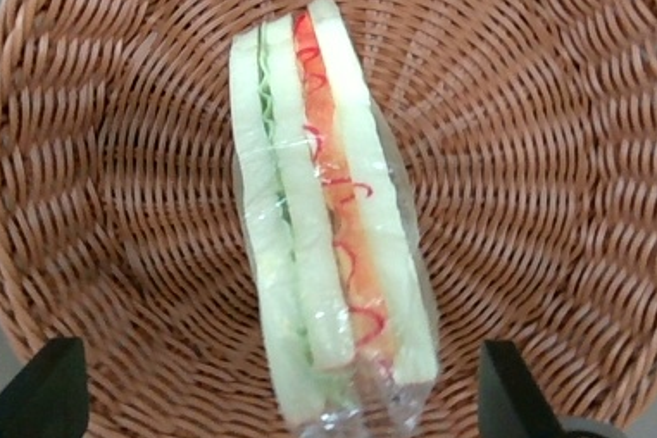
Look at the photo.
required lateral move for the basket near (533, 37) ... Right
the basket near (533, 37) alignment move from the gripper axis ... Right 10cm; up 7cm
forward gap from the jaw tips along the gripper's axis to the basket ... 13cm
